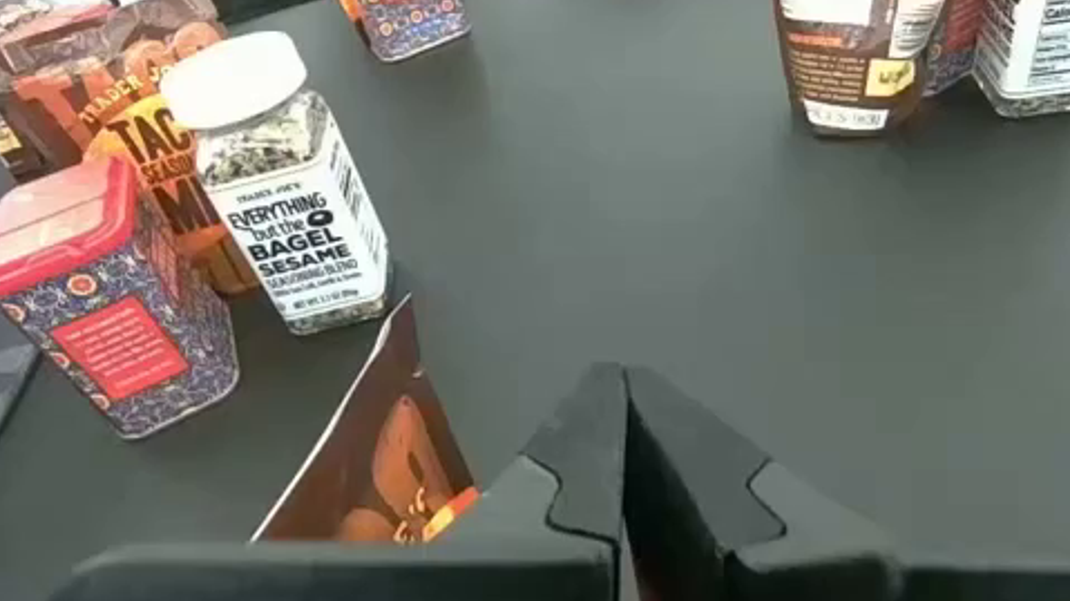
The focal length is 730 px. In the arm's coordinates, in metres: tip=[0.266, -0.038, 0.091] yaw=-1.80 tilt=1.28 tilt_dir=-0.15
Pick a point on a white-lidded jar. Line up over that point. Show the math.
White-lidded jar: pixel (278, 173)
Spot straight below the gripper: below the picture
Offset right in the picture ≈ -0.110 m
Offset up in the picture ≈ 0.133 m
Picture right, in the arm's axes = (cos(yaw), sin(yaw)) = (cos(-1.80), sin(-1.80)) = (-0.227, -0.974)
Picture up, in the arm's axes = (-sin(yaw), cos(yaw)) = (0.974, -0.227)
Move = offset right × picture right + offset up × picture up = -0.110 × (-0.227, -0.974) + 0.133 × (0.974, -0.227) = (0.155, 0.077) m
Goal = tip + move = (0.266, -0.038) + (0.155, 0.077) = (0.421, 0.039) m
Length of the move = √(0.155² + 0.077²) = 0.173 m
Lined up before the move (within 0.02 m)? 0.173 ≥ 0.02, so no
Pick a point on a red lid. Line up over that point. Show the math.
Red lid: pixel (65, 217)
Spot straight below the gripper: below the picture
Offset right in the picture ≈ -0.176 m
Offset up in the picture ≈ 0.117 m
Picture right, in the arm's axes = (cos(yaw), sin(yaw)) = (cos(-1.80), sin(-1.80)) = (-0.227, -0.974)
Picture up, in the arm's axes = (-sin(yaw), cos(yaw)) = (0.974, -0.227)
Move = offset right × picture right + offset up × picture up = -0.176 × (-0.227, -0.974) + 0.117 × (0.974, -0.227) = (0.154, 0.145) m
Goal = tip + move = (0.266, -0.038) + (0.154, 0.145) = (0.420, 0.107) m
Length of the move = √(0.154² + 0.145²) = 0.212 m
Lined up before the move (within 0.02 m)? 0.212 ≥ 0.02, so no
